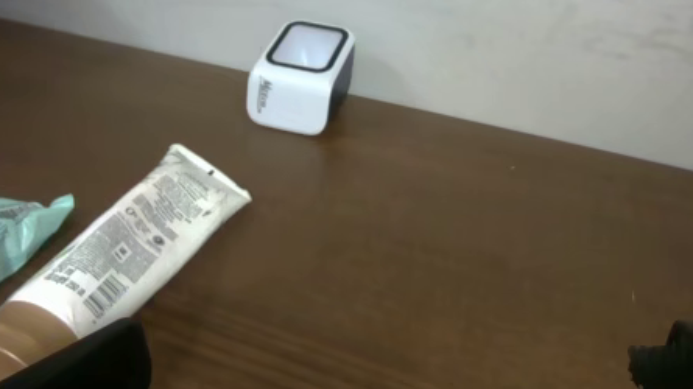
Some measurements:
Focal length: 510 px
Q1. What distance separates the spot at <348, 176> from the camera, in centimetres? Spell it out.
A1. Forty-eight centimetres.

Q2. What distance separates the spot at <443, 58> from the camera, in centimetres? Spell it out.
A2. Fifty-eight centimetres.

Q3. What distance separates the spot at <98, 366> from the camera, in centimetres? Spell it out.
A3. Nine centimetres.

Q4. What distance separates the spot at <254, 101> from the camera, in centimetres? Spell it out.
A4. Fifty-four centimetres.

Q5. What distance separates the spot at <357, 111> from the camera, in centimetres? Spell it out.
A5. Sixty-one centimetres.

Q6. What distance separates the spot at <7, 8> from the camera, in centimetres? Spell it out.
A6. Seventy-eight centimetres.

